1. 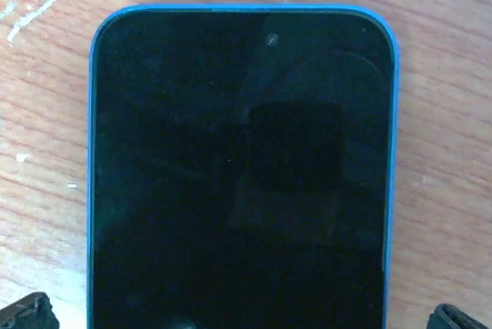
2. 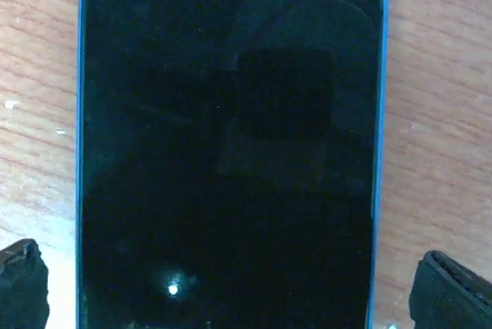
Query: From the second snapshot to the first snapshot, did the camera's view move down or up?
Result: up
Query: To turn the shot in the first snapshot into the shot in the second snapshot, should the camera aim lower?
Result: yes
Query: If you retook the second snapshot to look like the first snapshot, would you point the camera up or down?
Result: up
